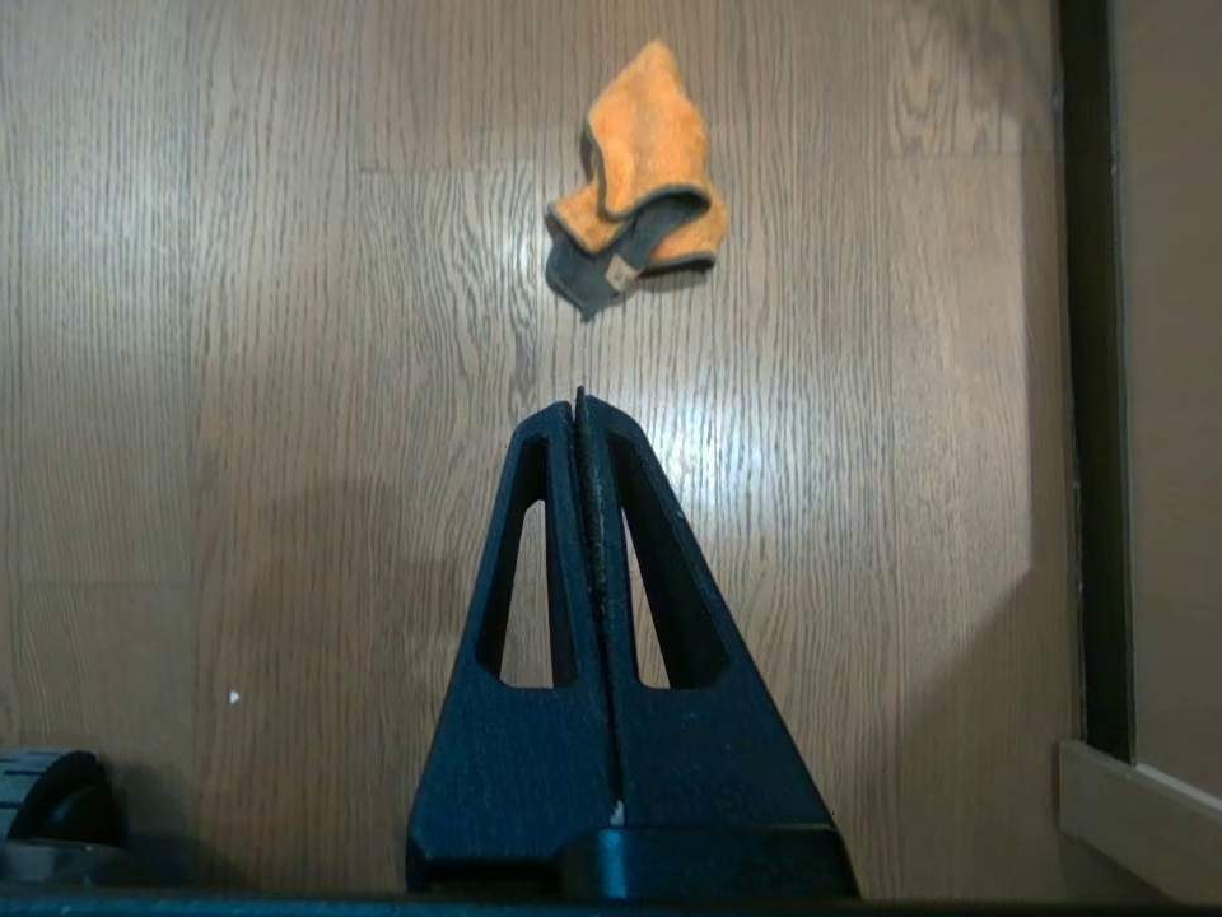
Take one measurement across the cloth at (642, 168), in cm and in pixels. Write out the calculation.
True span ≈ 11.4 cm
Opposite edges: (549, 207), (706, 142)
Span in the image = √((706 - 549)² + (207 - 142)²) = 170 px
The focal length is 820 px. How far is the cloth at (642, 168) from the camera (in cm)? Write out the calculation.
Distance from the camera = focal length × true span / span in the image = 820 × 11.4 / 170 = 55.0 cm
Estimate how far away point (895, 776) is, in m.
0.576
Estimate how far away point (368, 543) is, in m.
0.590
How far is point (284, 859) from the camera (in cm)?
58.4
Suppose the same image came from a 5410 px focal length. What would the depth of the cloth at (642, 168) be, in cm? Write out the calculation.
Distance from the camera = focal length × true span / span in the image = 5410 × 11.4 / 170 = 362.8 cm
